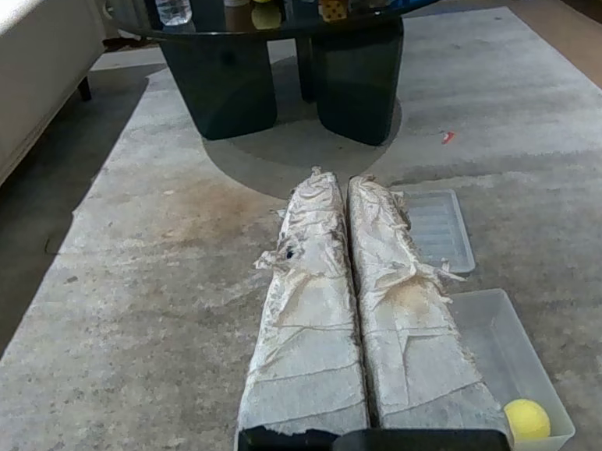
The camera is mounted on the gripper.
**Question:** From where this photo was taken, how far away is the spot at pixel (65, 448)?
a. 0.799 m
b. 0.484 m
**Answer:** a

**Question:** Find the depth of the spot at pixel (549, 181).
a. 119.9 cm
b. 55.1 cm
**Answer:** a

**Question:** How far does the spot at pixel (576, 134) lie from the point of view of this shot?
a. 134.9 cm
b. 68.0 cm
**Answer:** a

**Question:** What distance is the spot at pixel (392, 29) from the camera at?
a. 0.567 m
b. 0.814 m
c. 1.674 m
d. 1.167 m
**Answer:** d

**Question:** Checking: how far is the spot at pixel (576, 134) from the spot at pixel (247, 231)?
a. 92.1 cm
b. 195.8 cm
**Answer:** a

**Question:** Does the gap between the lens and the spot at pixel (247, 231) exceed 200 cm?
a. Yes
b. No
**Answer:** b

